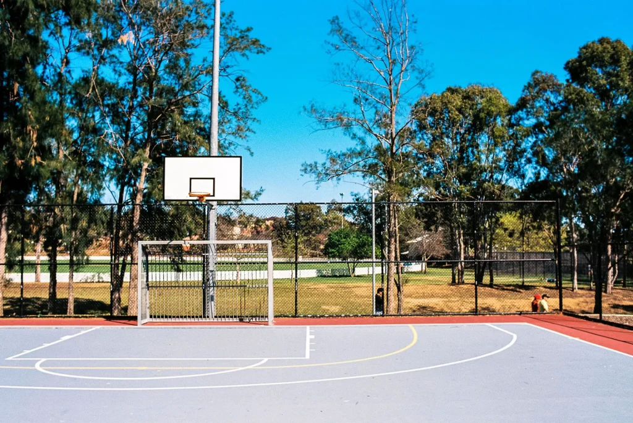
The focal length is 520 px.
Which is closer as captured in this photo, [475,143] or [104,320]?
[104,320]

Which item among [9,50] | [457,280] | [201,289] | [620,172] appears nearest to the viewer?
[201,289]

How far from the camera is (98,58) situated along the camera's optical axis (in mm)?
22016

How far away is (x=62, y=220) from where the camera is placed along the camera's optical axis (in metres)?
20.0

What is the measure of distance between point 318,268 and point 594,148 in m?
19.1

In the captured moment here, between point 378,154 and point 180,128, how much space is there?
331 inches

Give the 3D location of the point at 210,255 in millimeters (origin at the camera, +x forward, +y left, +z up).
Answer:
(13516, 2760, -1159)

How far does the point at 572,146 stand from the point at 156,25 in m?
22.6

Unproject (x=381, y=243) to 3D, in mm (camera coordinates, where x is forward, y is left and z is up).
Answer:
(18562, -2332, -1149)

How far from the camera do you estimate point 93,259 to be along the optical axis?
68.6ft

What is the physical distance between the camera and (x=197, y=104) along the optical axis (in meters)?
23.1

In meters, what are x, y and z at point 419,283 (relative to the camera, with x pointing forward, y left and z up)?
(32.34, -6.41, -4.47)

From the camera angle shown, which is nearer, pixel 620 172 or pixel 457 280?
pixel 620 172

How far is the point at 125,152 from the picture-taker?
21.8m

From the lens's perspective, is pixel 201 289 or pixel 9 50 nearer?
pixel 201 289

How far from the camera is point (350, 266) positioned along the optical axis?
62.4 feet

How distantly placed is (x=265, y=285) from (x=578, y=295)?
23.1 metres

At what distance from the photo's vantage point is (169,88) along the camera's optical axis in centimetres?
2231

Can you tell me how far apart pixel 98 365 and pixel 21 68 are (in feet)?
45.4

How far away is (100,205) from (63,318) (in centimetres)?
360

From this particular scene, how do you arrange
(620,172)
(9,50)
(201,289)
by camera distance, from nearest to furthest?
(201,289)
(9,50)
(620,172)

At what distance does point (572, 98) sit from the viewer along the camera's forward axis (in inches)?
1286

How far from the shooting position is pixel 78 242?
65.1ft
